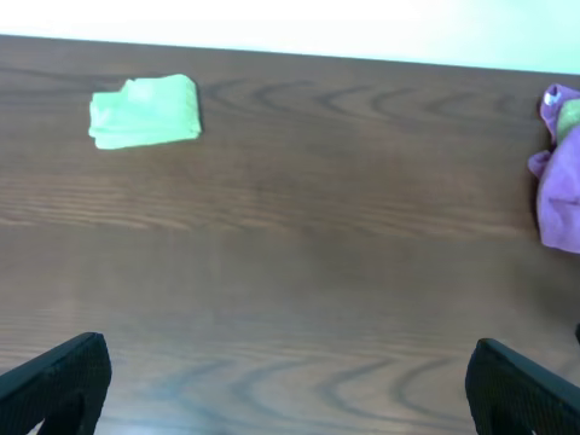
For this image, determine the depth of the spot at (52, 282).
527 millimetres
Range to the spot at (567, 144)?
621 millimetres
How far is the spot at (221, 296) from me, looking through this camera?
545 millimetres
